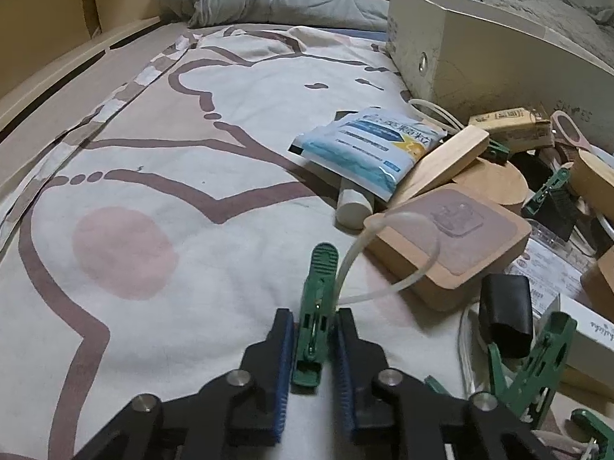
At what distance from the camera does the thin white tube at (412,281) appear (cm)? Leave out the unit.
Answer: 12.4
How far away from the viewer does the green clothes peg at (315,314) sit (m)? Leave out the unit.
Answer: 0.112
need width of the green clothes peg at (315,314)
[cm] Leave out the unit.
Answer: 1.2
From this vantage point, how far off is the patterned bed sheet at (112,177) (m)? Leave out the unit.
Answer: 0.159
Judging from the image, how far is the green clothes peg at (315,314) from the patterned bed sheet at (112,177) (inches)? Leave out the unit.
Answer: 5.8
